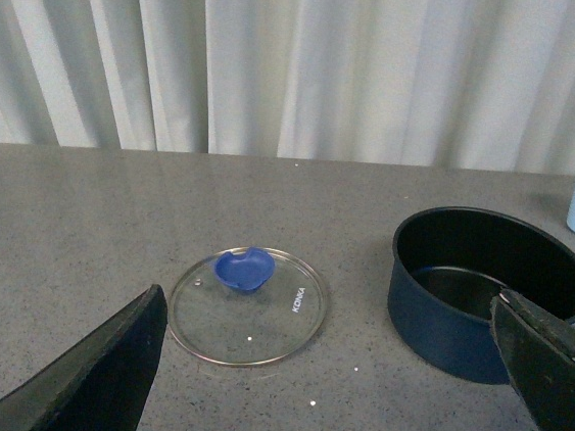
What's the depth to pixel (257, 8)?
62.7cm
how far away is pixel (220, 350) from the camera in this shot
37.8cm
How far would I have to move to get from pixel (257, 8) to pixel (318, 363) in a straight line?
52.6cm
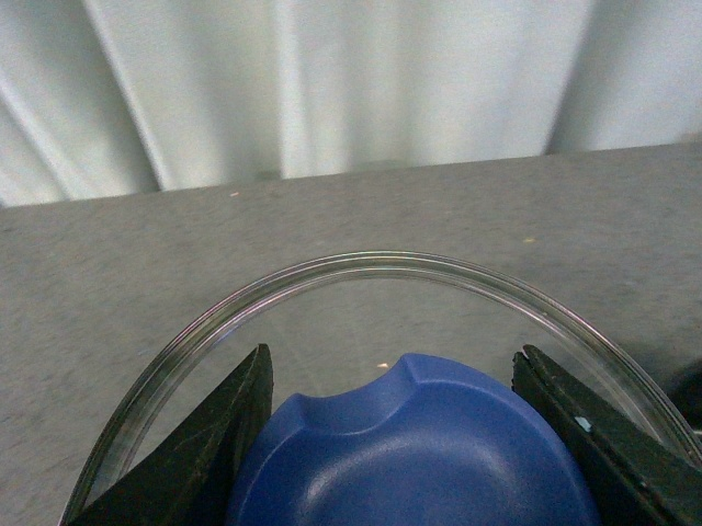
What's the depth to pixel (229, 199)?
45.8cm
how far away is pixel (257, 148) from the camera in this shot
43.3cm
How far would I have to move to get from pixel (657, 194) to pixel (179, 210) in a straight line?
47.9cm
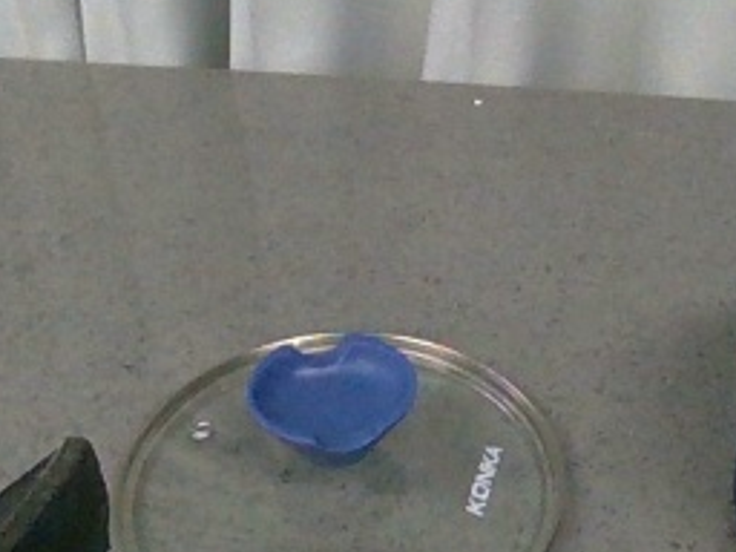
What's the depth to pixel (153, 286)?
56.2cm
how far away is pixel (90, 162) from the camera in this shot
67.5cm
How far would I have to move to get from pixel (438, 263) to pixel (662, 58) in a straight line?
24.6cm
